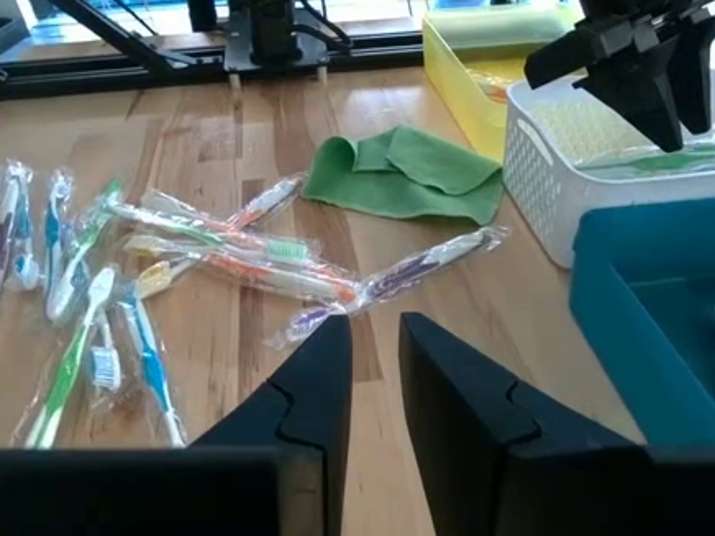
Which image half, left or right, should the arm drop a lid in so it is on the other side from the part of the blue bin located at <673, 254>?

Left.

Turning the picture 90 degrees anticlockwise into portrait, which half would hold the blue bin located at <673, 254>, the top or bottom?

Top.

